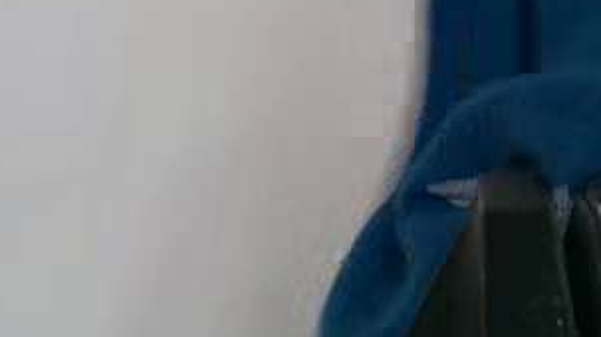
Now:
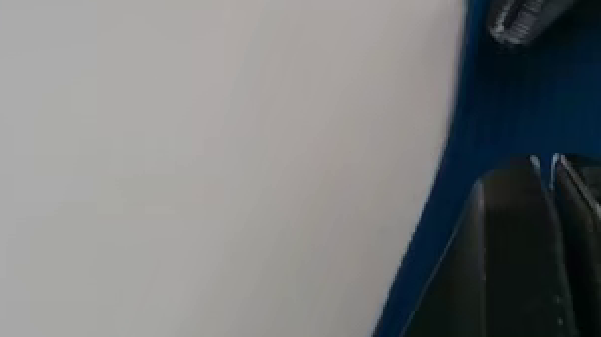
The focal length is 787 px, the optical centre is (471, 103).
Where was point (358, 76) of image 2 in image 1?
[339, 61]
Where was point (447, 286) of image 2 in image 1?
on the gripper
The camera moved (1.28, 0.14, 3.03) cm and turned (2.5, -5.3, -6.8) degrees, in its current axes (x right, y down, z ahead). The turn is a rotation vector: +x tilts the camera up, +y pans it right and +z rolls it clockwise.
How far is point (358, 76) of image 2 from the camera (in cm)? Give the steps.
In image 1: (339, 61)
Lens distortion: small
Without the rotation = (339, 61) rotated by (-2.5, 5.3, 6.8) degrees = (417, 85)
Disparity in x = 417 - 358 = 59 px
Pixels from centre = 417 - 471 = -54 px
Depth = (focal length × move right - pixels from centre × move ahead) / disparity = (787 × 1.28 - (-54) × 3.03) / 59 = (1007.36 - (-163.62)) / 59 = 1170.98 / 59 = 19.8 cm
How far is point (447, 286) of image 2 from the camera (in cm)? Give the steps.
In image 1: it moves with the camera, so can't triangulate
Depth ≈ 7.0 cm
